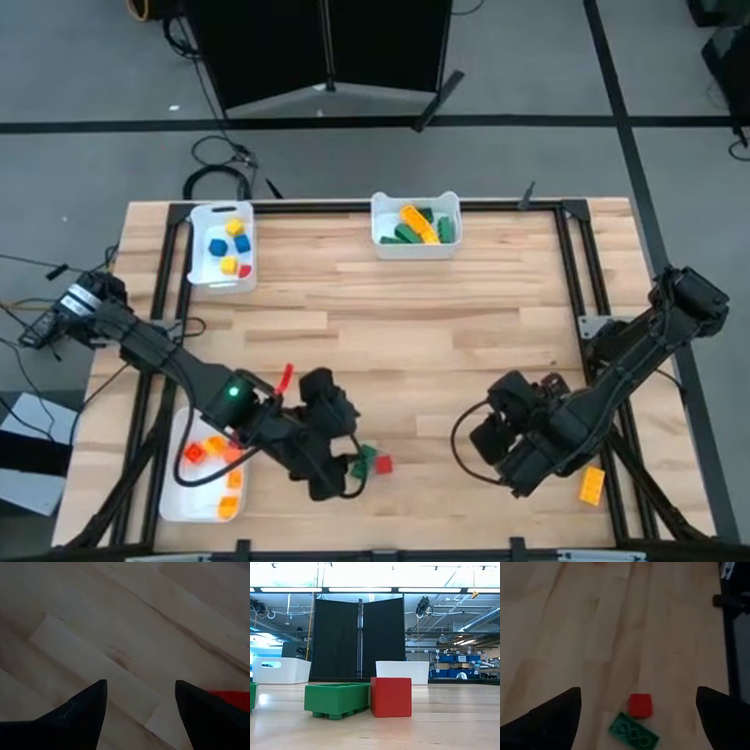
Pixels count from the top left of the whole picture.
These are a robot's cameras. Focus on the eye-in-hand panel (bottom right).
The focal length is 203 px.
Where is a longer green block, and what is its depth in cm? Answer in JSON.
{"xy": [633, 734], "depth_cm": 26.9}
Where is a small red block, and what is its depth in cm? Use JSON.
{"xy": [640, 706], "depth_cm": 27.4}
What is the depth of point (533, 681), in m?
0.303
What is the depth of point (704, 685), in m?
0.330
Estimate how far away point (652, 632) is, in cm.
36.2
